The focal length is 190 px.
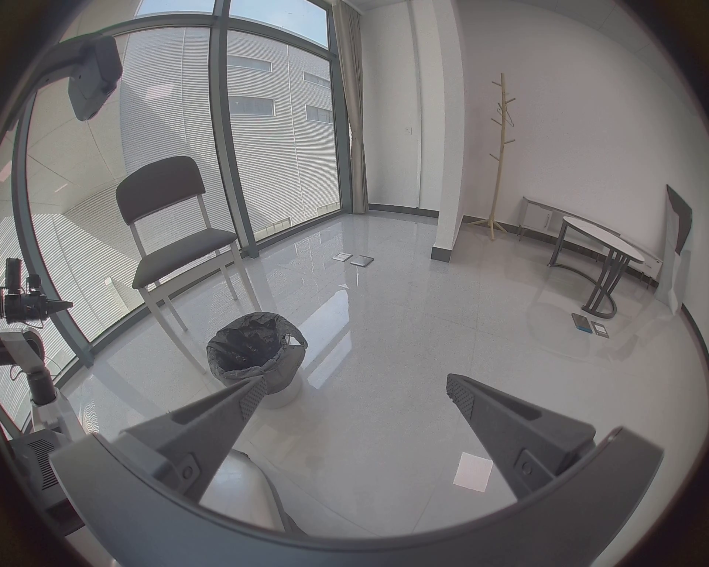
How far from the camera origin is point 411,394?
21.37 inches

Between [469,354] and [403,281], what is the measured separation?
0.548 m

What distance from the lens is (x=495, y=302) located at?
2.823ft

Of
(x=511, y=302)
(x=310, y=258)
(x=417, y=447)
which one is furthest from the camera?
(x=310, y=258)

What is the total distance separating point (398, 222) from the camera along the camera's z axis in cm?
204.2

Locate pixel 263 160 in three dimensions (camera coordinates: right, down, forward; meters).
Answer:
(-0.807, -1.103, 1.418)

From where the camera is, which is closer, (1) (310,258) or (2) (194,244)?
(2) (194,244)

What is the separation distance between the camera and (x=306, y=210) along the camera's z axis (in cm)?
201.5

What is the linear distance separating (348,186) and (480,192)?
1589 millimetres

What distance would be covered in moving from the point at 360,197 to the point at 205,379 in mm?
2356

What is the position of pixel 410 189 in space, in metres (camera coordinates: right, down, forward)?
(0.706, -1.202, 2.219)

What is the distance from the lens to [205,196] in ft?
3.670

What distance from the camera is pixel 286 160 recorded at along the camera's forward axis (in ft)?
5.280

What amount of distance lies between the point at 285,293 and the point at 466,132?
145.9 centimetres

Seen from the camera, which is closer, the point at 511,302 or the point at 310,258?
the point at 511,302

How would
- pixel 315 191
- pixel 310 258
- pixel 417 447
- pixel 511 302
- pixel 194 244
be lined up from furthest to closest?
pixel 315 191
pixel 310 258
pixel 511 302
pixel 194 244
pixel 417 447

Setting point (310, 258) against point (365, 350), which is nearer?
point (365, 350)

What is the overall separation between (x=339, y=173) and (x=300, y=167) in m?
0.628

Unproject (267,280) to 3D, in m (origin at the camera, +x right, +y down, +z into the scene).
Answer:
(-0.558, -0.021, 1.161)

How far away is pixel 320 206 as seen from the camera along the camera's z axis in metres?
2.179

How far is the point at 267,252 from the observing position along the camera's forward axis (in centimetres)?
153.6

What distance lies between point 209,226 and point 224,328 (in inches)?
23.28

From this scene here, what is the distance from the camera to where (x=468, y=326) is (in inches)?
29.60
